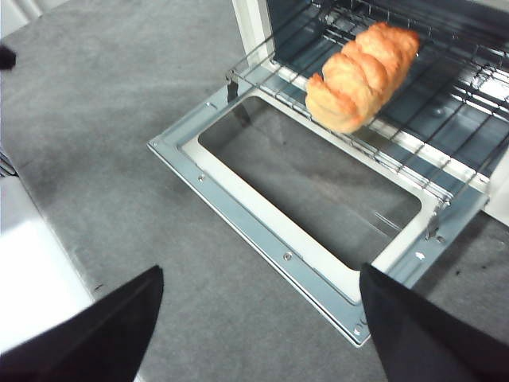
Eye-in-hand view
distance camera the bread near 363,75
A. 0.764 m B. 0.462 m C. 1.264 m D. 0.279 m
D

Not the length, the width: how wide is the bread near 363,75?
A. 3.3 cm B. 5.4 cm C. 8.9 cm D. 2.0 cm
B

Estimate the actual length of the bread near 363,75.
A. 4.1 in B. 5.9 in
A

